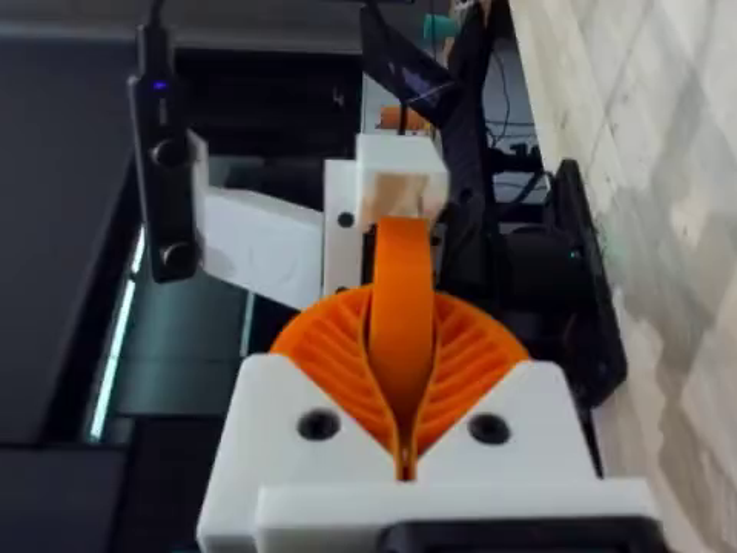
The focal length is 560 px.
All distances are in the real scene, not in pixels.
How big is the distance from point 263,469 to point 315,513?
0.068 feet

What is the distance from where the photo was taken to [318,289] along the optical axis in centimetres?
30.6

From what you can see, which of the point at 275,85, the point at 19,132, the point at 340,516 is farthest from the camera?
the point at 275,85

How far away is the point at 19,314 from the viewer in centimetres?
219.6

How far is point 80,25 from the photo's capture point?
2.778 m

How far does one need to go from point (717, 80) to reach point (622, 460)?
24.4 centimetres

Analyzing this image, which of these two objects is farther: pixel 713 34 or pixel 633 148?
pixel 633 148

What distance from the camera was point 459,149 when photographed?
1000 millimetres

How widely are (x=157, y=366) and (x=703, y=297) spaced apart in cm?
264.8

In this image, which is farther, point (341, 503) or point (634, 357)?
point (634, 357)

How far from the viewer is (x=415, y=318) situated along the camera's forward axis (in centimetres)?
14.5

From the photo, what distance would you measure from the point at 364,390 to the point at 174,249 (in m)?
0.236

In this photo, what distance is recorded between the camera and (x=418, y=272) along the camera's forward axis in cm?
15.2

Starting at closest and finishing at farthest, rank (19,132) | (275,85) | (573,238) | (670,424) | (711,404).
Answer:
(711,404)
(670,424)
(573,238)
(19,132)
(275,85)

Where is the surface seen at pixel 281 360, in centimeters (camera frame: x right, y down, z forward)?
(-2.1, 2.0, 13.5)

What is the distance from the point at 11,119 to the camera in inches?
100.55

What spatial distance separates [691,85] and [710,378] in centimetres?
15.8

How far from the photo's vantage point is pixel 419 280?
0.151 m

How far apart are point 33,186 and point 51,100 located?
0.463 meters

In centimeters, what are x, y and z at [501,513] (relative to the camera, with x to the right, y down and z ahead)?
(2.2, 3.9, 9.1)

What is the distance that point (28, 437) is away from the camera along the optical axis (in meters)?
2.014

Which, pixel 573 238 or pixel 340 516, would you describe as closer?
pixel 340 516

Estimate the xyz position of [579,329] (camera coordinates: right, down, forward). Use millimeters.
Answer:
(162, 41, 427)
